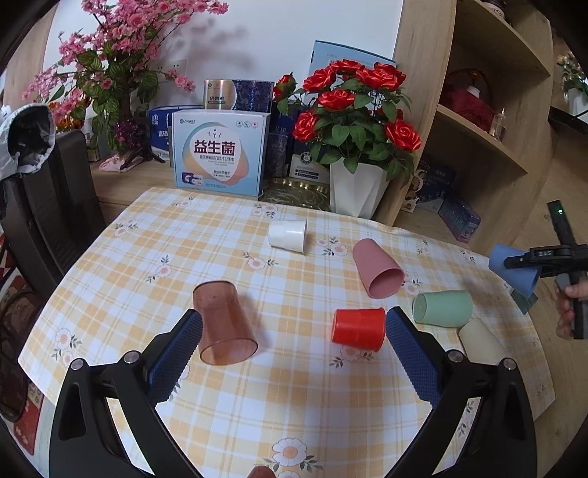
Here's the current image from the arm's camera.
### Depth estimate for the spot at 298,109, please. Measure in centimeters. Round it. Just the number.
61

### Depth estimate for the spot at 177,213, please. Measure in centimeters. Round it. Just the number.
49

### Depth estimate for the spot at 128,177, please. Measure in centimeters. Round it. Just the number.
66

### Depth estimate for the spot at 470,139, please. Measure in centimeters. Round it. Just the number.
65

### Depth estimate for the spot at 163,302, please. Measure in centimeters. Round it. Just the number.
30

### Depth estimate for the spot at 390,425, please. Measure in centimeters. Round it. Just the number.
21

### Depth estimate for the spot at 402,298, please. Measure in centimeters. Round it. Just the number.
40

